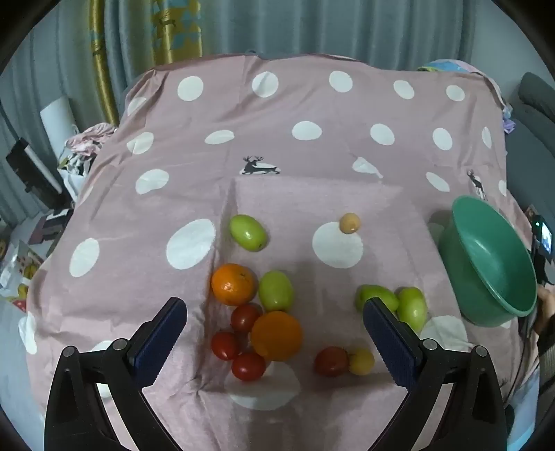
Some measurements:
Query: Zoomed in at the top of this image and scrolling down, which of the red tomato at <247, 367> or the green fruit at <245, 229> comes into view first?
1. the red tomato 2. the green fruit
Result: 2
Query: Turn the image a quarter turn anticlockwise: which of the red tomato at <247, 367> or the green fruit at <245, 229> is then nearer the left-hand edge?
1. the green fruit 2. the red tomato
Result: 1
